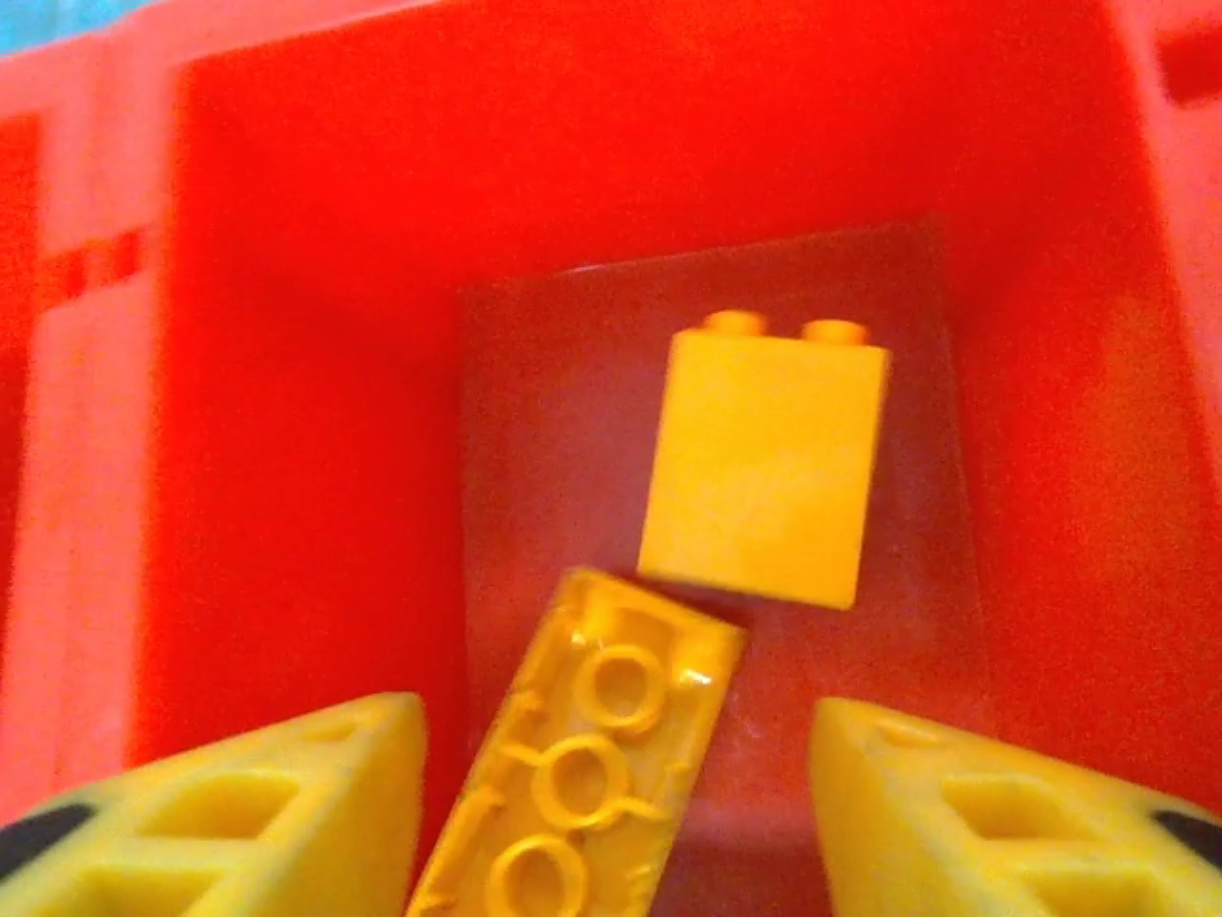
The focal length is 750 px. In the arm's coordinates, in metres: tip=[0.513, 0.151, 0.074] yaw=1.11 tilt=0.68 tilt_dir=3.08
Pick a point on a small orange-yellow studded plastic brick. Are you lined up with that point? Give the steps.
Small orange-yellow studded plastic brick: at (770, 419)
Going straight down, the gripper lands at: (683, 693)
Error right in the image ≈ 0.017 m
Error up in the image ≈ 0.044 m
Image right, in the arm's axes = (cos(yaw), sin(yaw)) = (cos(1.11), sin(1.11)) = (0.445, 0.896)
Image up, in the arm's axes = (-sin(yaw), cos(yaw)) = (-0.896, 0.445)
Move = error right × image right + error up × image up = 0.017 × (0.445, 0.896) + 0.044 × (-0.896, 0.445) = (-0.032, 0.035) m
New position = tip + move = (0.513, 0.151) + (-0.032, 0.035) = (0.481, 0.186) m
Length of the move = √((-0.032)² + 0.035²) = 0.047 m
Lined up (within 0.02 m)? 0.047 ≥ 0.02, so no
